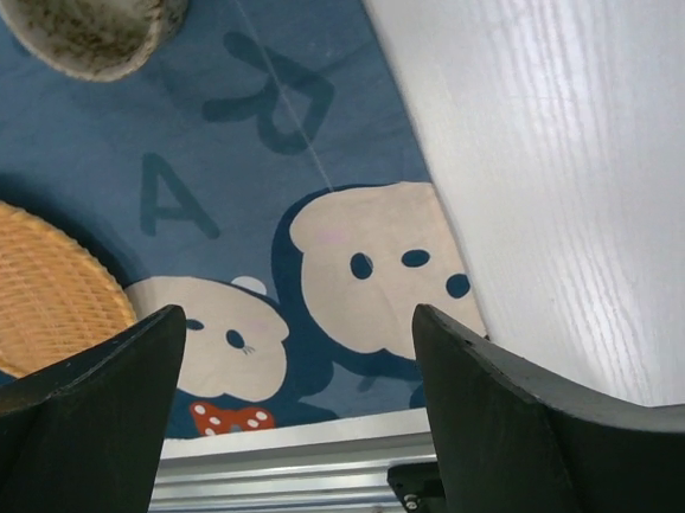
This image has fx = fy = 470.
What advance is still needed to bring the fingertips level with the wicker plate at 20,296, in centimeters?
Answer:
11 centimeters
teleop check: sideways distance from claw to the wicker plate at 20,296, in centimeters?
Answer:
21 centimeters to the left
